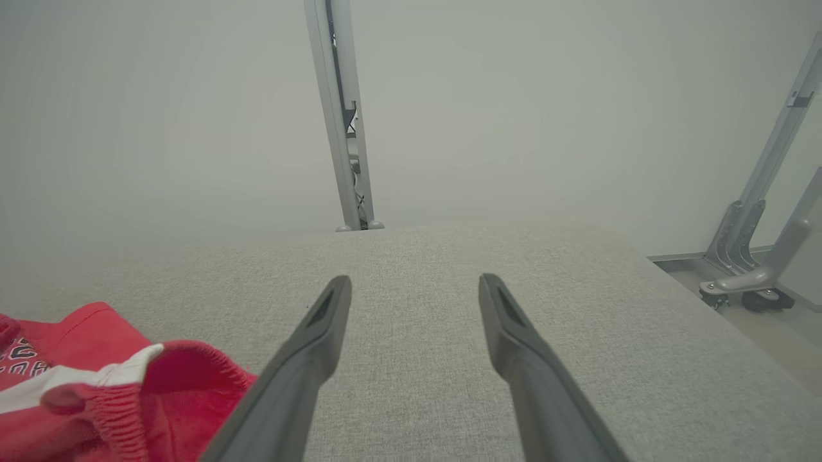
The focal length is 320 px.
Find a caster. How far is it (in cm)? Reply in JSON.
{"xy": [751, 288], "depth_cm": 71.7}
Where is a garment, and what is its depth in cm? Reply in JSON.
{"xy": [97, 384], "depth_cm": 12.2}
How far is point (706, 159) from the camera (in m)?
0.720
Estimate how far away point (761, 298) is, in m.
0.733
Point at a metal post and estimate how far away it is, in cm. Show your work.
Position in the image: (340, 128)
Endpoints: (324, 117), (361, 111)
Apparent size = √((361 - 324)² + (117 - 111)²) = 37 px
Physical size ≈ 7.6 cm
Depth = focal length × physical size / apparent size = 320 × 7.6 / 37 = 65.7 cm
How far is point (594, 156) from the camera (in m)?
0.706
